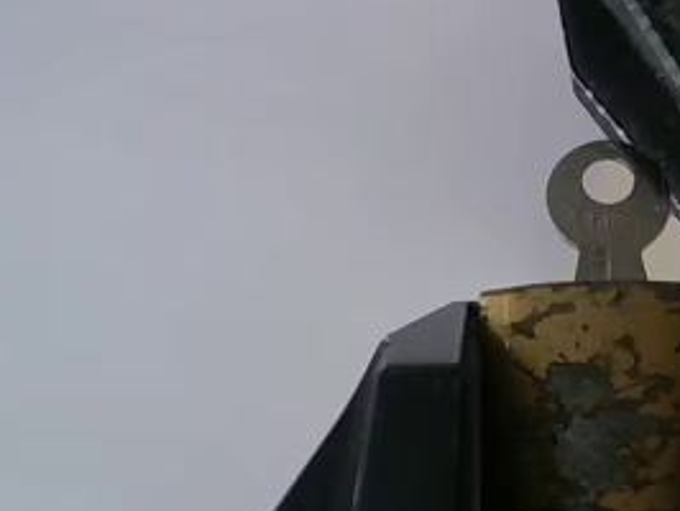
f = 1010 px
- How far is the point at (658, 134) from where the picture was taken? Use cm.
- 10.0 cm.
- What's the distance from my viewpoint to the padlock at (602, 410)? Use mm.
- It's roughly 86 mm from the lens.
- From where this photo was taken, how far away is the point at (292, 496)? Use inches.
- Depth: 2.9 in.
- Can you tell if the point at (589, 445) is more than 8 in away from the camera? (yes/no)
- No
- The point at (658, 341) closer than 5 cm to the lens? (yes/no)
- No
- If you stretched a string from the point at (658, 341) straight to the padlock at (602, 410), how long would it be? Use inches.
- roughly 0.3 in
